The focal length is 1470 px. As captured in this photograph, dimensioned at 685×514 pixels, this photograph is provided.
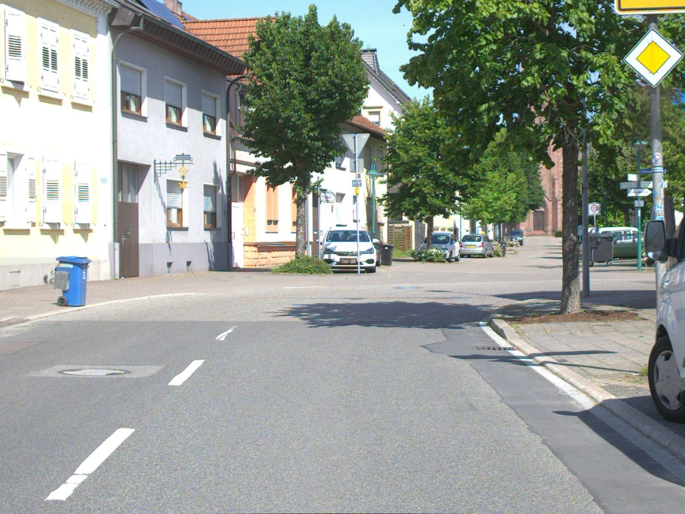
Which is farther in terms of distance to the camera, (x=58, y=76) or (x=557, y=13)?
(x=58, y=76)

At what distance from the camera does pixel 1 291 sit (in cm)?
3105

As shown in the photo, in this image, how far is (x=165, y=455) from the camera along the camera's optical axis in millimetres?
9870

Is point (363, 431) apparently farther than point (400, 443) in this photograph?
Yes

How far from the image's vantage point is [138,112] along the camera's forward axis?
39448 millimetres

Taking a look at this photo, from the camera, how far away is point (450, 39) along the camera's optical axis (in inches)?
801

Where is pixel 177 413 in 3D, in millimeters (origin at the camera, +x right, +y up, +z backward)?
(-1365, -1292, -12152)

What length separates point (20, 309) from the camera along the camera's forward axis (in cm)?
2612

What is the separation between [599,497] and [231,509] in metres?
2.12

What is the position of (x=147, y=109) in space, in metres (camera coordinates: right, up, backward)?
(-5.51, 4.17, -41.51)

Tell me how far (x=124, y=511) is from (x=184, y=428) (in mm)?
3252

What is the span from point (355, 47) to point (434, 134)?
102 feet

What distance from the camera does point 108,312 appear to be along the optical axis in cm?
2571

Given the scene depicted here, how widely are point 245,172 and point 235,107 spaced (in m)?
2.27

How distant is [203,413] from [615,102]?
32.1 feet

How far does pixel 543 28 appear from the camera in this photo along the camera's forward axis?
2271 centimetres

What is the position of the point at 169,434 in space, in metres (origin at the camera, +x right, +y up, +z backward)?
(-1.30, -1.33, -11.01)

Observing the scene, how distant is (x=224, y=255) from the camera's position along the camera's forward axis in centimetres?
4789

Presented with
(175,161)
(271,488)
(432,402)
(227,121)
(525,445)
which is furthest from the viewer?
(227,121)

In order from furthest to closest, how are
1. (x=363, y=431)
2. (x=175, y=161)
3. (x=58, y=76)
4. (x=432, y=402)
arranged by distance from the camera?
1. (x=175, y=161)
2. (x=58, y=76)
3. (x=432, y=402)
4. (x=363, y=431)

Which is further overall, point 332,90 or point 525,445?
point 332,90

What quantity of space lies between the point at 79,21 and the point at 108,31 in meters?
2.01

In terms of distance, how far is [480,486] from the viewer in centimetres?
878
